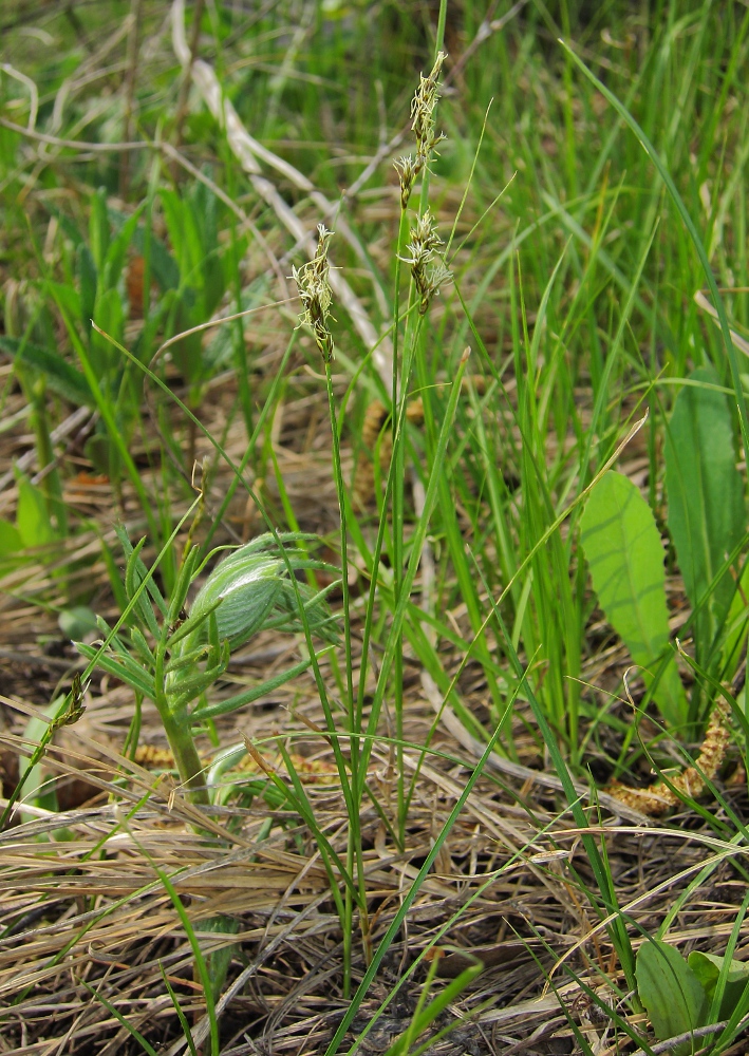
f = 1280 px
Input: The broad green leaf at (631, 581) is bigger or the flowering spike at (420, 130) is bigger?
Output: That would be the broad green leaf.
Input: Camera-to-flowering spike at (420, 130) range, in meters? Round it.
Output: Estimated at 0.21 metres.
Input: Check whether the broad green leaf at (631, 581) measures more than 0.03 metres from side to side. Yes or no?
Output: No
